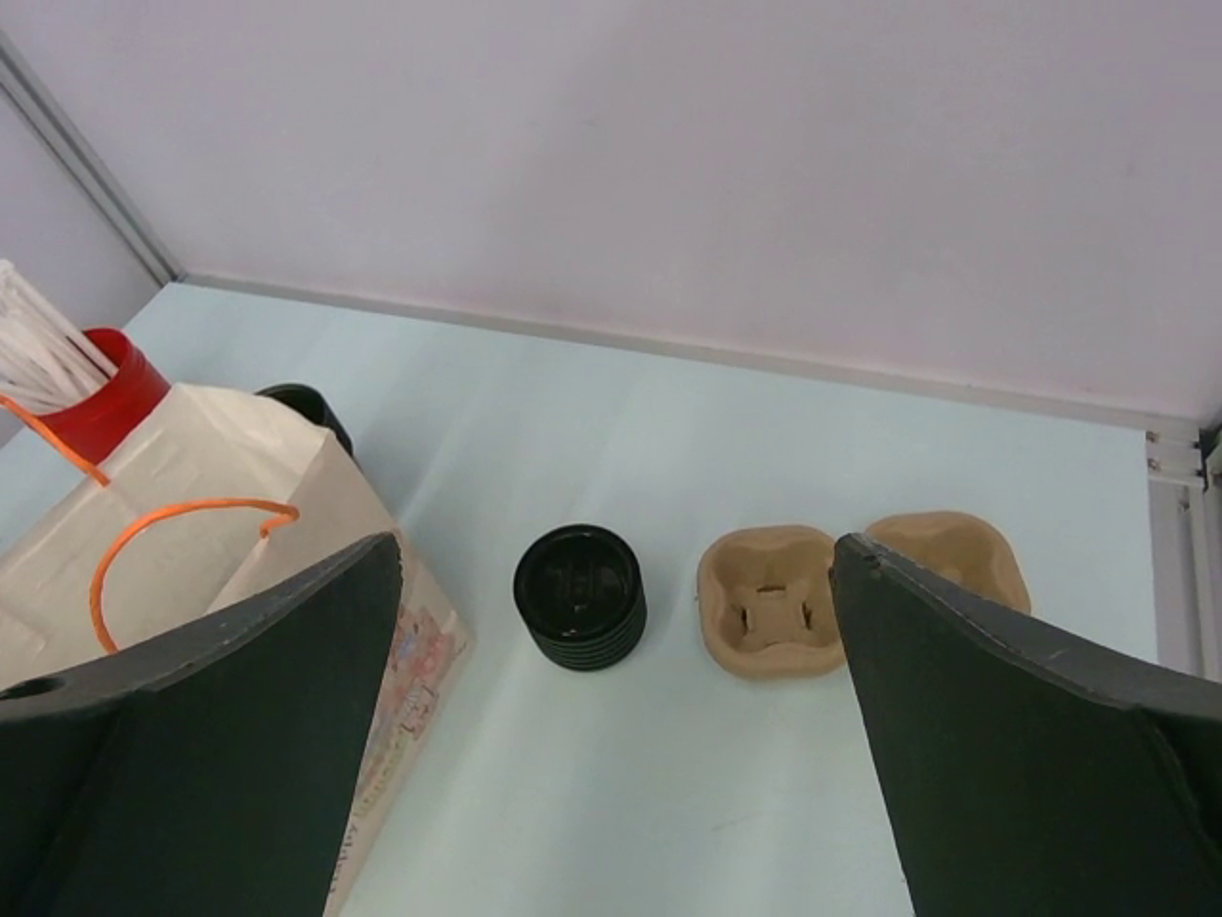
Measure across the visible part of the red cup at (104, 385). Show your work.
True size ≈ 9.3 cm
Edge pixels: (58, 434), (139, 350)
Size in the image = √((139 − 58)² + (434 − 350)²) = 117 px
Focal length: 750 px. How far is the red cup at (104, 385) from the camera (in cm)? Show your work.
Depth = focal length × true size / size in the image = 750 × 9.3 / 117 = 59.6 cm
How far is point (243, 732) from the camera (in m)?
0.09
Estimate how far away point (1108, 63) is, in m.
0.45
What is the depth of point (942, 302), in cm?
62.0
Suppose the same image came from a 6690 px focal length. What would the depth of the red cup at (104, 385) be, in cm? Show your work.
Depth = focal length × true size / size in the image = 6690 × 9.3 / 117 = 531.8 cm
